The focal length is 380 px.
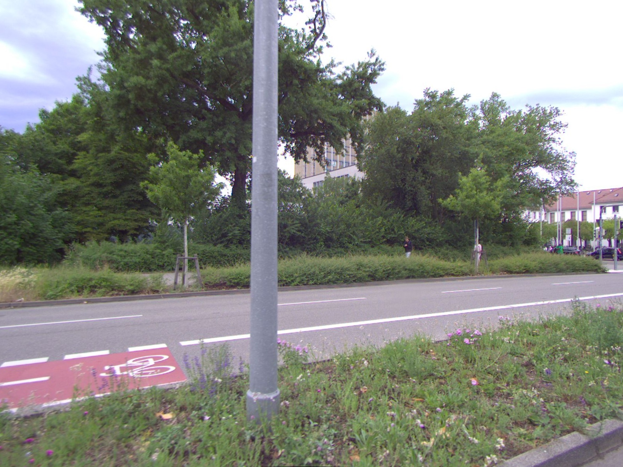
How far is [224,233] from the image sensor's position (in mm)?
20058

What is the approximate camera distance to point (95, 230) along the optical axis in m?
23.9

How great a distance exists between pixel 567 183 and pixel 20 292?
1736 inches

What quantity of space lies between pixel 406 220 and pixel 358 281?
11825mm

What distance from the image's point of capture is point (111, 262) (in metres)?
16.5

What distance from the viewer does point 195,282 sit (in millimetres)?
12735

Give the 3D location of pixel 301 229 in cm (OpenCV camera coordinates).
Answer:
(-55, -25, 2164)

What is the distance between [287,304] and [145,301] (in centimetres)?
391

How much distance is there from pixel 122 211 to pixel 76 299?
16.4 metres

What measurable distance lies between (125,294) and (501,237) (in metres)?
29.1

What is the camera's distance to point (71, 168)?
26.9 metres

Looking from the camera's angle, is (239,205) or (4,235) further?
(239,205)

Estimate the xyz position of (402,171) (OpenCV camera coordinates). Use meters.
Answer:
(6.27, -4.11, 26.42)

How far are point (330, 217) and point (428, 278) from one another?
7880 millimetres

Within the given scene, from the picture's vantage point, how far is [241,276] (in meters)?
12.9

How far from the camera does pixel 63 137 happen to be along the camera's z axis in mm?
27432

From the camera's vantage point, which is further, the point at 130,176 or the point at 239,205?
the point at 130,176

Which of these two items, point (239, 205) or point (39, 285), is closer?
point (39, 285)

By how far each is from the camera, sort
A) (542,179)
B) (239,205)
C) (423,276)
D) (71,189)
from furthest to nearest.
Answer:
(542,179) > (71,189) > (239,205) > (423,276)

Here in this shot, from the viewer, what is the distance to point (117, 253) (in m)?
16.9

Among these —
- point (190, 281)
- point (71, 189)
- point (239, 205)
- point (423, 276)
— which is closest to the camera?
point (190, 281)

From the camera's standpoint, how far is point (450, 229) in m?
28.6

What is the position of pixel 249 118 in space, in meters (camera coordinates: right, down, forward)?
(-0.44, -0.79, 2.74)
